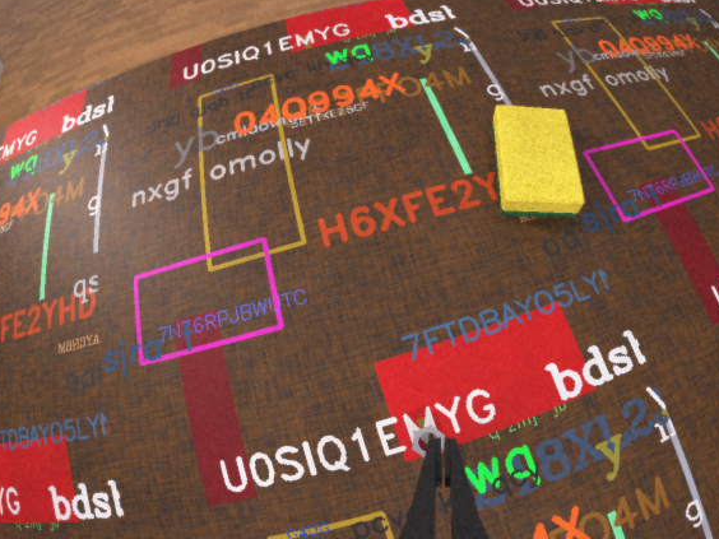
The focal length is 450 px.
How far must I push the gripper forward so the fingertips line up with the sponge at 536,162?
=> Around 9.0 inches forward.
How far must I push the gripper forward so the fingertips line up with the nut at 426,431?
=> Around 4.4 inches forward.
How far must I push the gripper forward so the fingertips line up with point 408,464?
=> Around 4.2 inches forward.
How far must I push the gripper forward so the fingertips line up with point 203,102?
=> Around 11.4 inches forward.
